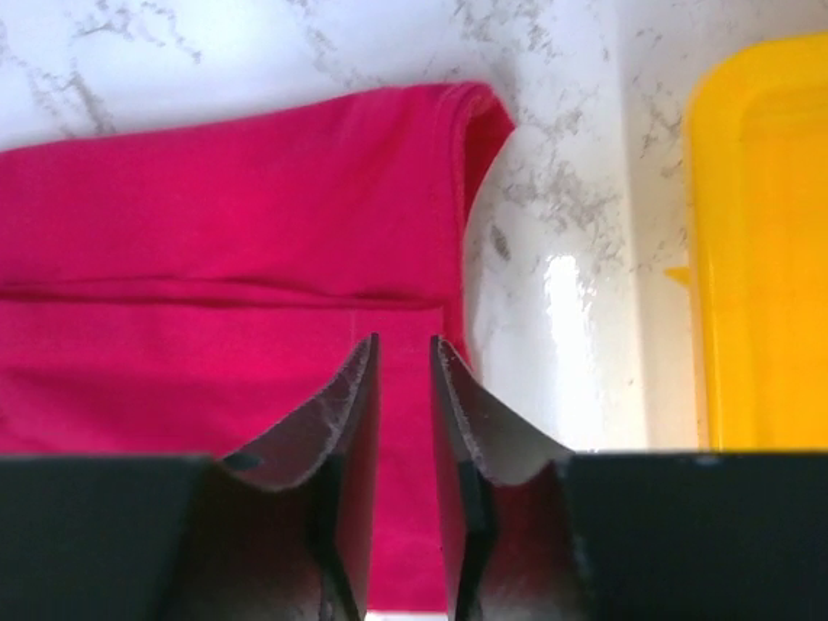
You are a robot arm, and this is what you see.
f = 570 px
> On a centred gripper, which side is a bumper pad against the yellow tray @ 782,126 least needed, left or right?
left
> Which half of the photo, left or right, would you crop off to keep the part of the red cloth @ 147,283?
right
